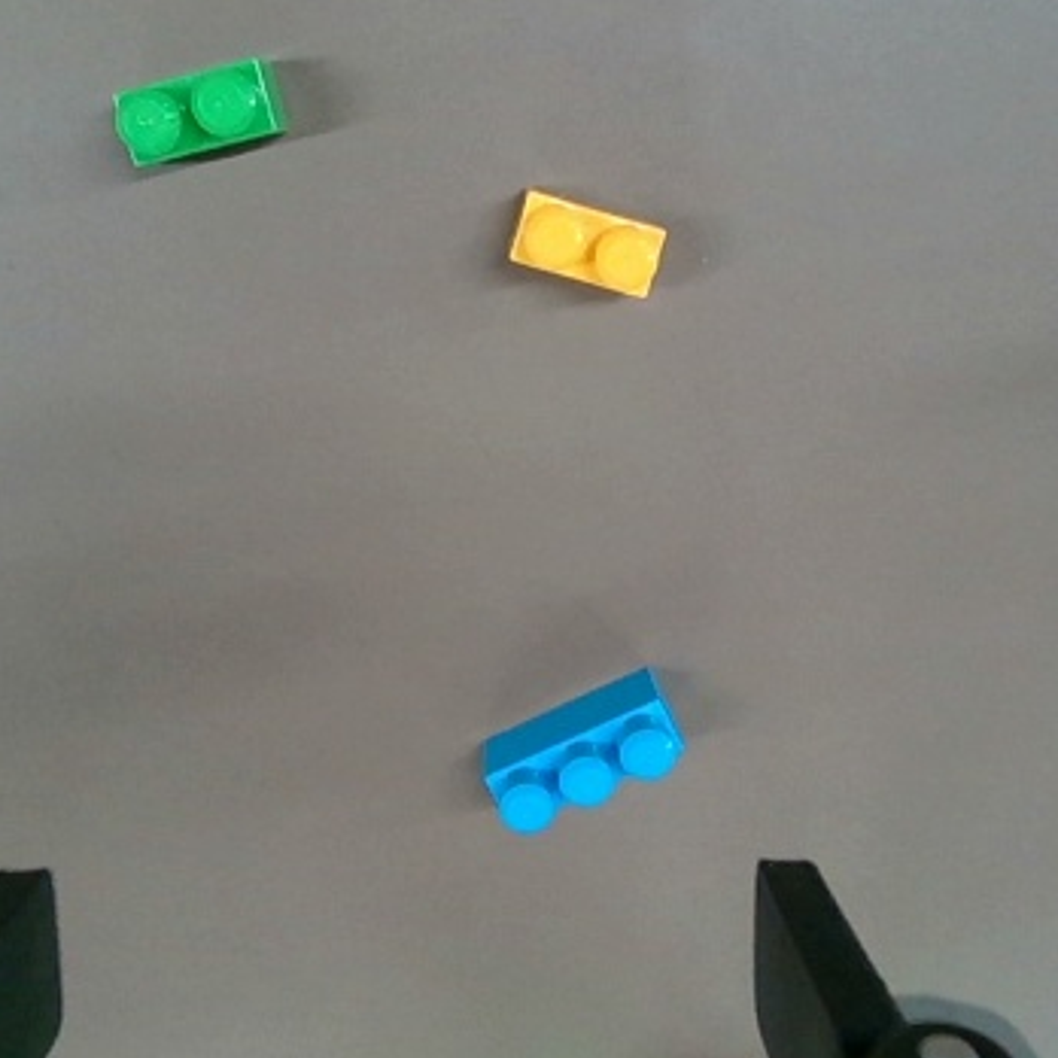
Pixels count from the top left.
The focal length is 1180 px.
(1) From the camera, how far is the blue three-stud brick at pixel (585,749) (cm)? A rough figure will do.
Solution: 56
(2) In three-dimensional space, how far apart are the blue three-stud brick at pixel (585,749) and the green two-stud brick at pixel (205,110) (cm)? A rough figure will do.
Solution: 33
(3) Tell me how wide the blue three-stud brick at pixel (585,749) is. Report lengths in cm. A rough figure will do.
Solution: 5
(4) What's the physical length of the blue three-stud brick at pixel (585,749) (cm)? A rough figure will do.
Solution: 9
